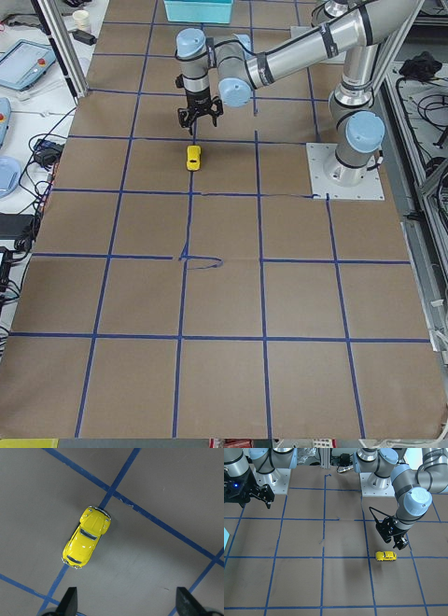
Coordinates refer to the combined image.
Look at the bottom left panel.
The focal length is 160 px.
Prompt: From the camera, how far is the yellow beetle car seen at (87,537)?
Response: 25.7 centimetres

Prompt: Which is closer to the camera if you compare the surface at (206,575) and the surface at (100,532)?
Response: the surface at (100,532)

Prompt: How far apart, point to point, are the surface at (81,505) and the yellow beetle car seen at (87,537)?
Response: 6.0 centimetres

Prompt: How far back from the lens is the surface at (126,539)?
Response: 29.9 centimetres

